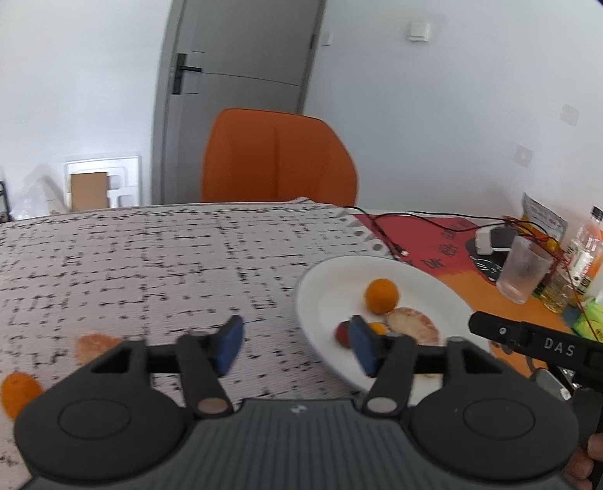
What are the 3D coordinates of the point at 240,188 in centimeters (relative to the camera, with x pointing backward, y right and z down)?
(-68.9, -15.0, -14.0)

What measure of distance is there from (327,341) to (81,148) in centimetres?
165.7

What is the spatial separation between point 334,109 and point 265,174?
84.9 cm

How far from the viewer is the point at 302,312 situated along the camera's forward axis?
237 mm

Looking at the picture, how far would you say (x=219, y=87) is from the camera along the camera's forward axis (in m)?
1.37

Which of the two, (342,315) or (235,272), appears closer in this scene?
(342,315)

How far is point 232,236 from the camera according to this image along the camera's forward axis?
38.8 centimetres

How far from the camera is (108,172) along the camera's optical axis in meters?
1.29

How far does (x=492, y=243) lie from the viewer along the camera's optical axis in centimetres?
53.1

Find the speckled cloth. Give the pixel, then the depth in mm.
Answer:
[146,265], 294 mm

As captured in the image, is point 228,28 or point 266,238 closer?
point 266,238

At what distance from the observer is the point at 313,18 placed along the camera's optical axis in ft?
4.44

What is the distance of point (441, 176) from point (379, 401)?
3.197 feet

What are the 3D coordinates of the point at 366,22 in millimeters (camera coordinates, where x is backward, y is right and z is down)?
(-1058, 314, -1073)

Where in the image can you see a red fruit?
(342, 333)

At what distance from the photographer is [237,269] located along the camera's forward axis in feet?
1.07

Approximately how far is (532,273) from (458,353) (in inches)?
17.49

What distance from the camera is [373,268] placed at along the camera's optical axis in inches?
13.07

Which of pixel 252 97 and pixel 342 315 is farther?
pixel 252 97
